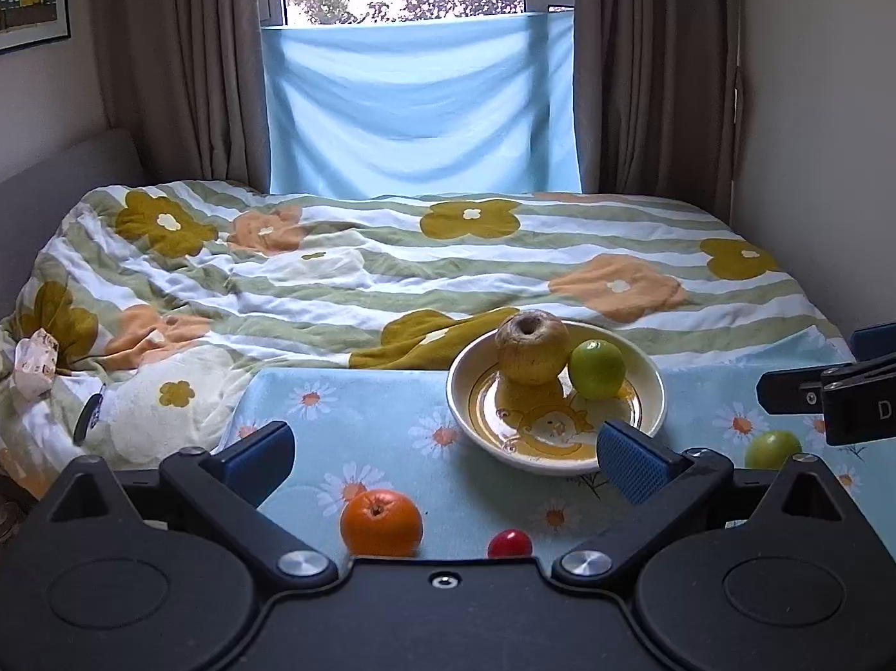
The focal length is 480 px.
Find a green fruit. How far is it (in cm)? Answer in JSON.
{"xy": [597, 362], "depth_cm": 41.0}
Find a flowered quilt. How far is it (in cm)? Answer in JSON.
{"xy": [167, 292], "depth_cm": 101.1}
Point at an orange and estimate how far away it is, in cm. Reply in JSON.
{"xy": [382, 522], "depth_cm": 29.6}
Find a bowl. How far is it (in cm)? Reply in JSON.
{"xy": [543, 429], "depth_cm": 40.4}
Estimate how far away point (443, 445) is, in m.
0.41
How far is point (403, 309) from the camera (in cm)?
94.6
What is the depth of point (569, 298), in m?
0.91
